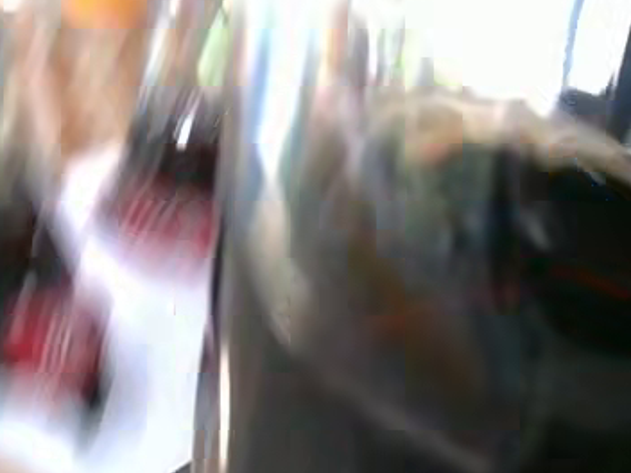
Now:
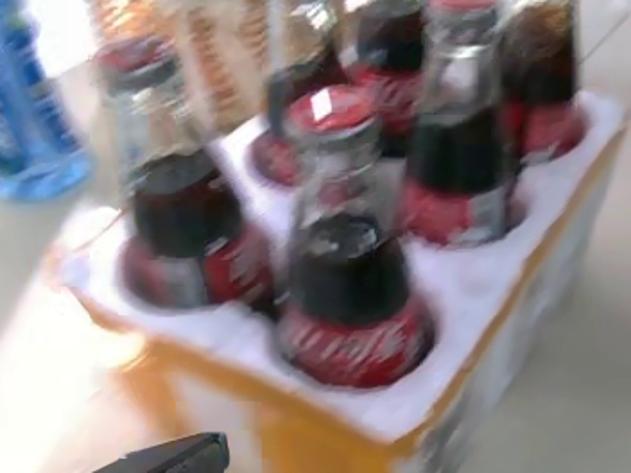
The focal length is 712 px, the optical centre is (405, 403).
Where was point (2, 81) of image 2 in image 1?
out of view
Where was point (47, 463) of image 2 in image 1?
out of view
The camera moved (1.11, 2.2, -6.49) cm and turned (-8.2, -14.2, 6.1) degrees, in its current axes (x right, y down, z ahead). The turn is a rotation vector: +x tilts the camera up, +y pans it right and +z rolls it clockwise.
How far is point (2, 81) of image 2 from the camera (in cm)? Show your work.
Same point in image 1: out of view, so can't triangulate
Estimated depth ≈ 44.4 cm
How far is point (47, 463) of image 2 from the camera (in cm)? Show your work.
Same point in image 1: out of view, so can't triangulate
Estimated depth ≈ 35.1 cm
